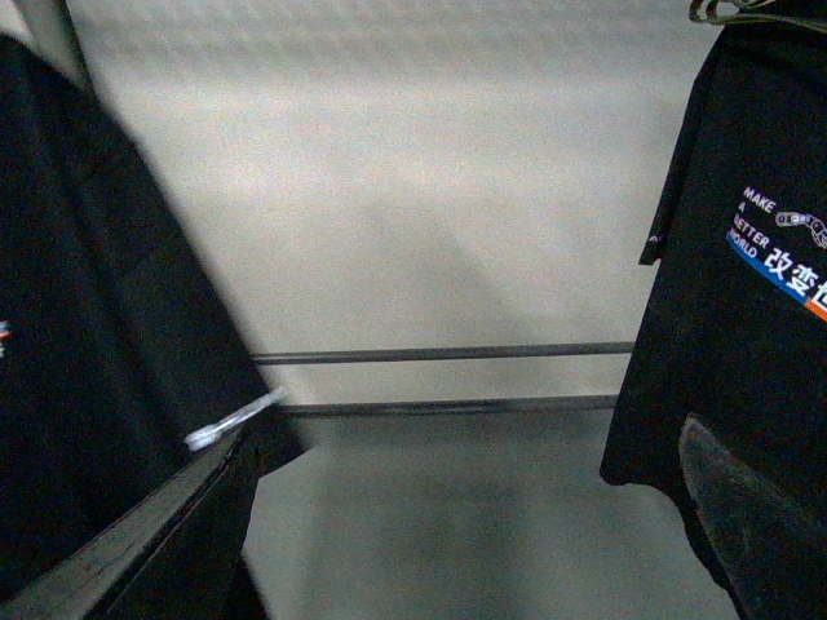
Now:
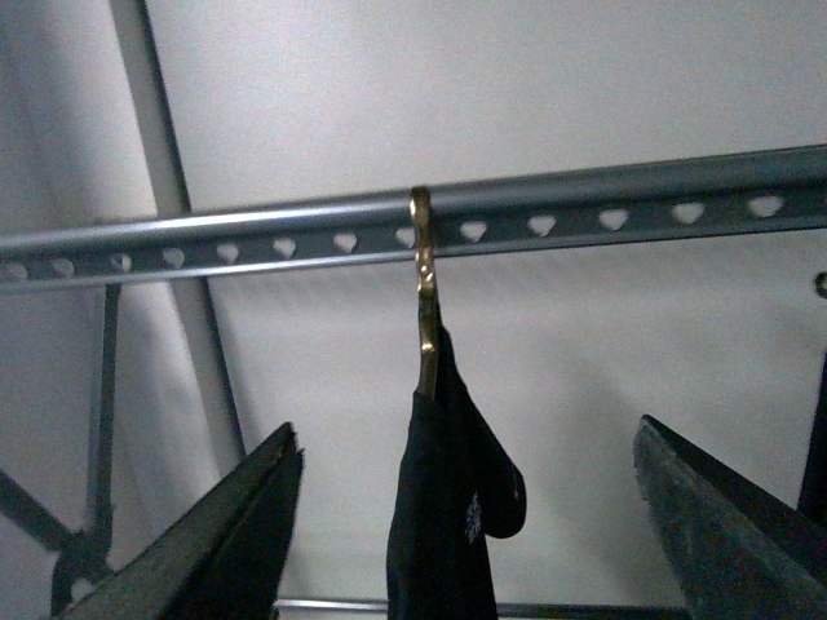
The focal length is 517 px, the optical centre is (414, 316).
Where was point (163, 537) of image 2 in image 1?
on the gripper
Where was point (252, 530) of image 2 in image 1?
on the gripper
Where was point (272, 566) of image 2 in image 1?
on the gripper
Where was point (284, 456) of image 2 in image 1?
on the gripper
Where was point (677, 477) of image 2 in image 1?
on the gripper
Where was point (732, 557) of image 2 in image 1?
on the gripper
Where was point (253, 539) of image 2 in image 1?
on the gripper
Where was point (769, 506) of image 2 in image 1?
on the gripper
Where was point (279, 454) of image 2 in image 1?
on the gripper
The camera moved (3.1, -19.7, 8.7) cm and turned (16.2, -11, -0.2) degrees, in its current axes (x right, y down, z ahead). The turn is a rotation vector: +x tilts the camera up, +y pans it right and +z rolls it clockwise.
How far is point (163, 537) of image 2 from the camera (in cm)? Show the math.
Match in image 1: it moves with the camera, so can't triangulate
Depth ≈ 7.1 cm
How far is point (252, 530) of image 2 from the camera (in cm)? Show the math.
Match in image 1: it moves with the camera, so can't triangulate
Depth ≈ 7.9 cm
